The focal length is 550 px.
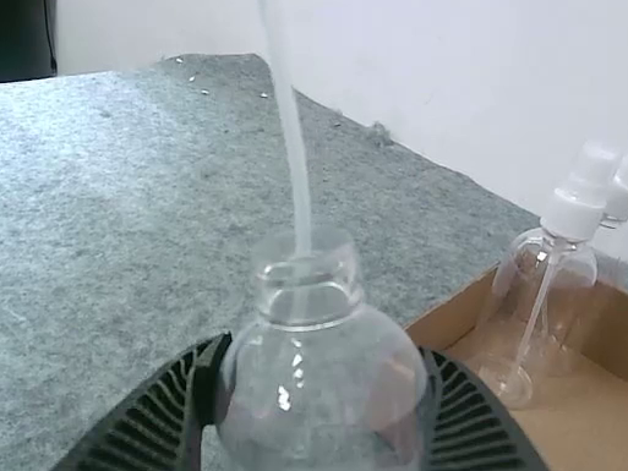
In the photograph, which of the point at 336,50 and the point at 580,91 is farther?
the point at 336,50

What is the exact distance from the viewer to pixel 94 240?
0.38 meters

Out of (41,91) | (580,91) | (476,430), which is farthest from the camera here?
(41,91)

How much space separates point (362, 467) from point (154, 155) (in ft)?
1.44

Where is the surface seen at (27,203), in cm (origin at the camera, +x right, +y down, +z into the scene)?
(-21.1, -2.3, 40.6)

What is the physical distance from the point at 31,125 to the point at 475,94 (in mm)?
418

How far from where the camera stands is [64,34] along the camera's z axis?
120.2 cm

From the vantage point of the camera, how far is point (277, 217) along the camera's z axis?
439 mm

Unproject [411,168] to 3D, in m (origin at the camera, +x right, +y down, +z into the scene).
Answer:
(0.098, -0.067, 0.553)

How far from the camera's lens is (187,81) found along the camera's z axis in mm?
665

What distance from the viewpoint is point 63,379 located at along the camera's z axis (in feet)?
0.91

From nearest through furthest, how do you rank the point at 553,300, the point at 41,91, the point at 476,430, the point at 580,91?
the point at 476,430 < the point at 553,300 < the point at 580,91 < the point at 41,91

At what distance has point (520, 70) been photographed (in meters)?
0.49

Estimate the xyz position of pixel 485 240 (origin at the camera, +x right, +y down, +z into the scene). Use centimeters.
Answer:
(14.1, 0.4, 45.7)

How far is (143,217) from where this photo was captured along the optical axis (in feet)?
1.35

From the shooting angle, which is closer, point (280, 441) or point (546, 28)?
point (280, 441)

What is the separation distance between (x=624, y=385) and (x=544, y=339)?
8.6 cm

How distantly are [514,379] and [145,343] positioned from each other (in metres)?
0.21

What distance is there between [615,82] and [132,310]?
0.40 metres

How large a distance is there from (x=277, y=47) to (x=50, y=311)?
494mm

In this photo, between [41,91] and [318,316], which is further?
[41,91]

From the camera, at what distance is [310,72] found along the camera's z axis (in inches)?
26.79

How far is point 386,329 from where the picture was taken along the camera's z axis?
4.48 inches
